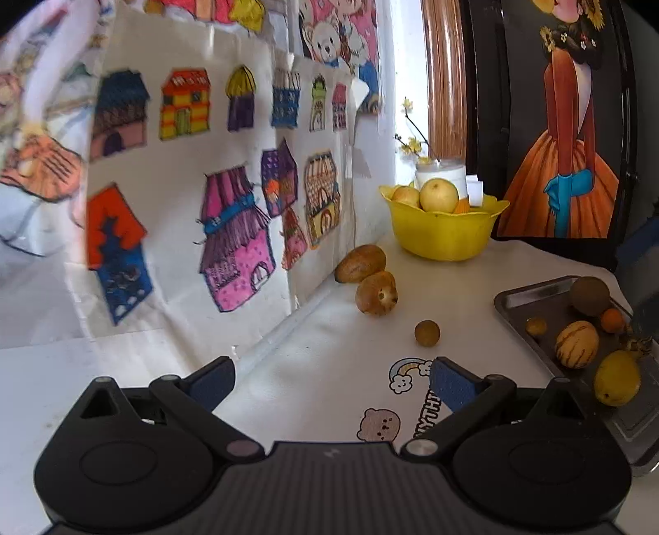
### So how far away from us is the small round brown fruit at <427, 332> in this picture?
Approximately 30.0 cm.

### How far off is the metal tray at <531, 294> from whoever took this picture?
Approximately 35.8 cm.

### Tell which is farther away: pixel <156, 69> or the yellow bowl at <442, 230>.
The yellow bowl at <442, 230>.

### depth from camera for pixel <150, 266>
Approximately 16.8 cm.

